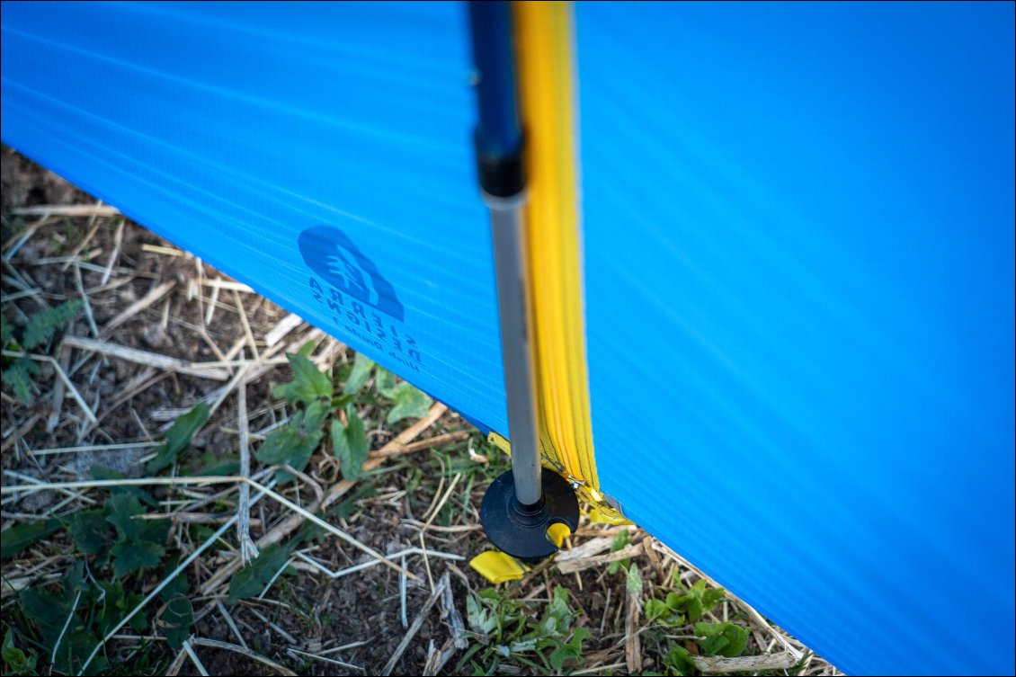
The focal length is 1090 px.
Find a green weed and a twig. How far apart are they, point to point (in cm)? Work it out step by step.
Green weed: pixel (521, 633), depth ≈ 57.3 cm
Twig: pixel (327, 498), depth ≈ 62.3 cm
Offset across the image ≈ 12.8 cm
Depth offset = 62.3 − 57.3 = 5.0 cm
Straight-line distance = √(offset across the image² + depth offset²) = √(12.8² + 5.0²) = 13.7 cm
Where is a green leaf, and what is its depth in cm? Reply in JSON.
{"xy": [134, 536], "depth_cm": 59.6}
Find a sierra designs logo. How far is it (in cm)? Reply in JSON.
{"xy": [349, 270], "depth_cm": 48.0}
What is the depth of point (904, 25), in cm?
31.9
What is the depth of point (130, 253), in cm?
73.7
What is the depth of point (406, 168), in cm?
40.6
